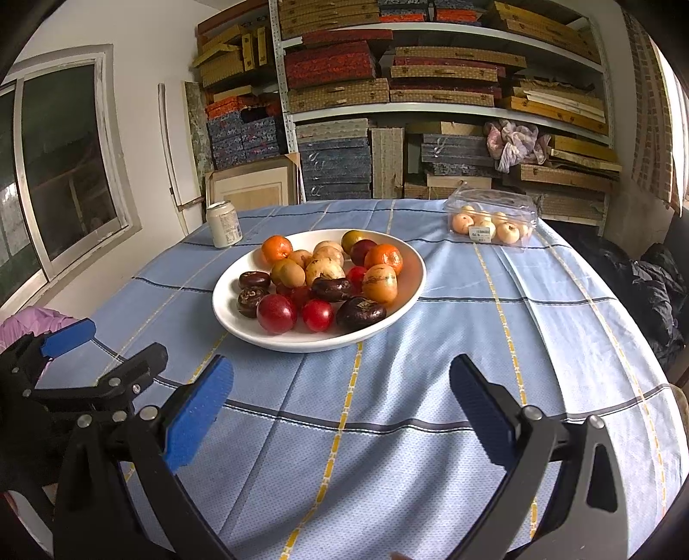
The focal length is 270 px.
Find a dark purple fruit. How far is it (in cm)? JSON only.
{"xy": [249, 296], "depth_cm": 28.4}
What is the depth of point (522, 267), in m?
0.329
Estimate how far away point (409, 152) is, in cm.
128.0
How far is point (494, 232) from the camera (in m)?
0.397
